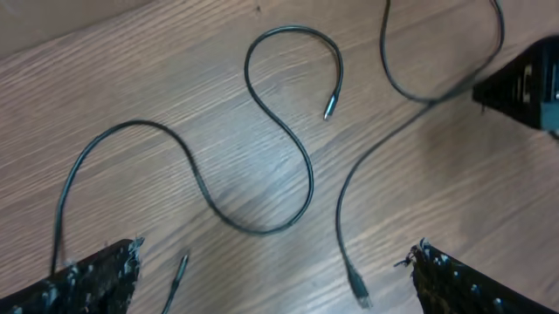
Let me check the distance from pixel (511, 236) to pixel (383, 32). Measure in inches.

12.2 inches

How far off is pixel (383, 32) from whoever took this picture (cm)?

38.1 centimetres

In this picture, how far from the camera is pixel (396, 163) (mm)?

355 millimetres

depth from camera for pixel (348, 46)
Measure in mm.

374 millimetres

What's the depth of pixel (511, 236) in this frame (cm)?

35.4 centimetres

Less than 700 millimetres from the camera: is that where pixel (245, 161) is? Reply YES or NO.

YES

